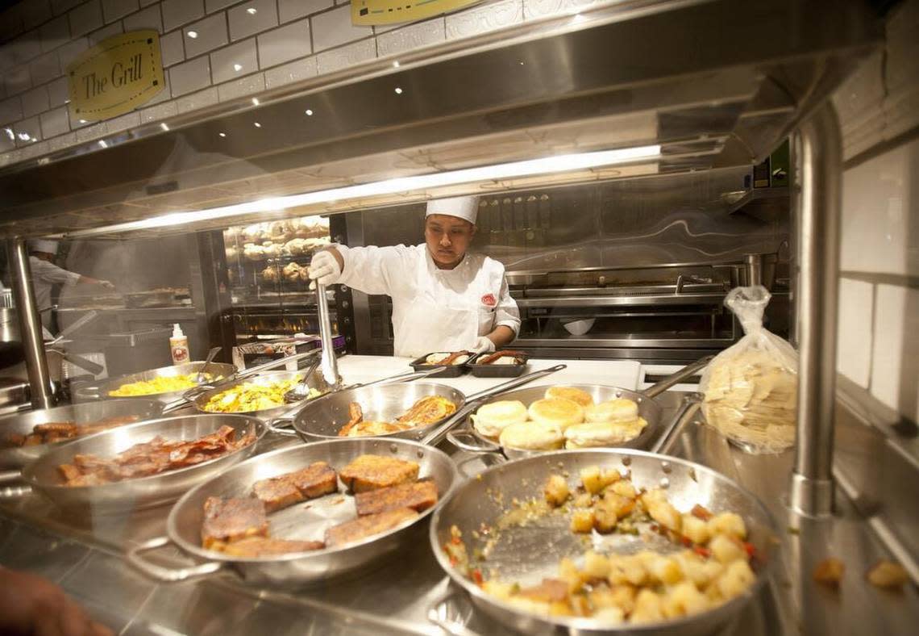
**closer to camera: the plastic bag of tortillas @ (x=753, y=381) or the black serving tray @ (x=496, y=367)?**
the plastic bag of tortillas

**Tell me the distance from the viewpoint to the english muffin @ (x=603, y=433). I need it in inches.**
34.5 in

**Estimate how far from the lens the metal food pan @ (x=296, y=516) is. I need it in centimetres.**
82.2 cm

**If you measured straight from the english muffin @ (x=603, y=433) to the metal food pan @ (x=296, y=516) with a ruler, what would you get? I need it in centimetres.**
47.2 cm

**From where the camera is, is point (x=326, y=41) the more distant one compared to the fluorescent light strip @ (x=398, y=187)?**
yes

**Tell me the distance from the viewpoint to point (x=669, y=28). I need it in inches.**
21.7 in

